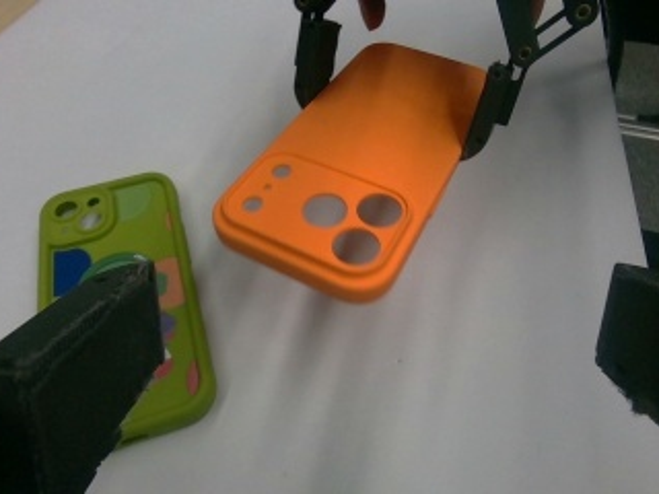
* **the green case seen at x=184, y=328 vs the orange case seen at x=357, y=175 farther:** green case
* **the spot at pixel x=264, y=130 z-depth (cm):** 31
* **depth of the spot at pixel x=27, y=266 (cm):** 25
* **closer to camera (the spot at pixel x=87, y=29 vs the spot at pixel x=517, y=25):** spot at pixel x=517, y=25
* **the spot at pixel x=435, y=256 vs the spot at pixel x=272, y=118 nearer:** spot at pixel x=435, y=256
